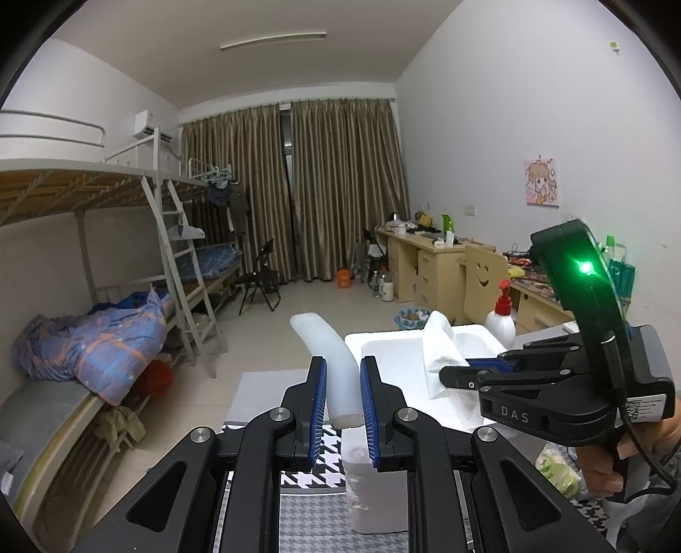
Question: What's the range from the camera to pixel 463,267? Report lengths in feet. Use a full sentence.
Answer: From the lens, pixel 463,267 is about 4.7 feet away.

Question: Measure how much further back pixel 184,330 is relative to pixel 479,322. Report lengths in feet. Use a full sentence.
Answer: Pixel 184,330 is more remote from the camera than pixel 479,322 by 1.4 feet.

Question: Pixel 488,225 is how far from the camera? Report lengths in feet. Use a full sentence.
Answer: The camera sees pixel 488,225 at a depth of 6.0 feet.

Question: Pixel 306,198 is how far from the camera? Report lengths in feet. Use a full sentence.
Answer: Measured from the camera, pixel 306,198 is 11.4 feet away.

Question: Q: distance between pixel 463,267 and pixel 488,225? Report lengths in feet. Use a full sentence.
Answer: The actual distance between pixel 463,267 and pixel 488,225 is close to 2.5 feet.

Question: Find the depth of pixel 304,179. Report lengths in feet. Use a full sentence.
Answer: The camera sees pixel 304,179 at a depth of 11.1 feet.

